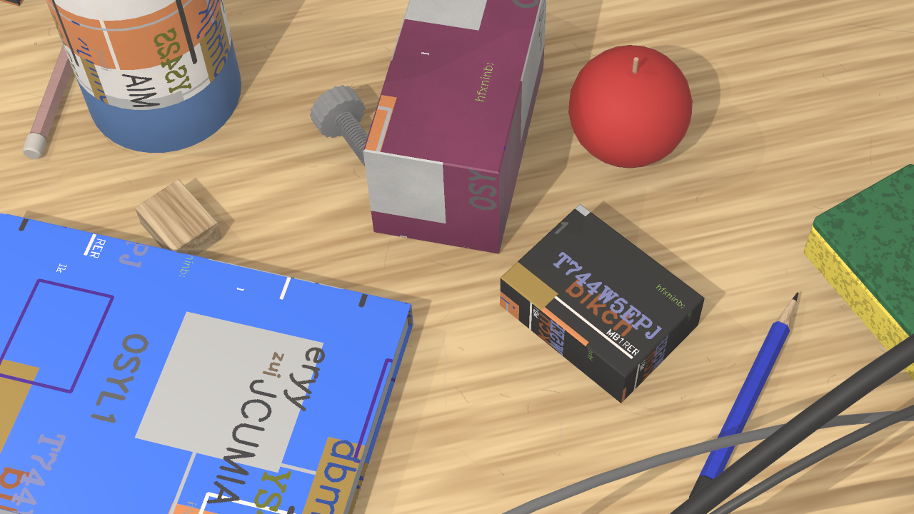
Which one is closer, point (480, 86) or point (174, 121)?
point (480, 86)

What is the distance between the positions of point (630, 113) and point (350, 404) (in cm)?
20.9

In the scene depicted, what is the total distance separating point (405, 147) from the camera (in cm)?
73.6

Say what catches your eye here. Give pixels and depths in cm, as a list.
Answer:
- pencil [48, 107]: 83.7 cm
- block [178, 220]: 78.7 cm

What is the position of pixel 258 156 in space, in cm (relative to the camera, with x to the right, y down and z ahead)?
(-11.1, -5.6, 82.9)

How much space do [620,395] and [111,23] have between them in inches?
12.31

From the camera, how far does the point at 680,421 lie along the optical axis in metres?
0.739

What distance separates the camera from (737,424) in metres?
0.728

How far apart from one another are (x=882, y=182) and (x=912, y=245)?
39mm

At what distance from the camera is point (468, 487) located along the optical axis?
72.4 centimetres

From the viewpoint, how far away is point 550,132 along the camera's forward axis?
833 millimetres

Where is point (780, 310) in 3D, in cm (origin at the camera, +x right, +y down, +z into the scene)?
(16.7, 2.8, 77.1)

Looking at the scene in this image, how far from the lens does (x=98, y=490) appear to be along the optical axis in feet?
2.308

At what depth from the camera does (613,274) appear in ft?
2.459

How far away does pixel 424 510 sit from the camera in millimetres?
718

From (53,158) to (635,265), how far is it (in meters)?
0.330

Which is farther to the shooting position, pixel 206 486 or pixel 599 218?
pixel 599 218

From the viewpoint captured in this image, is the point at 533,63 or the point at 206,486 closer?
the point at 206,486
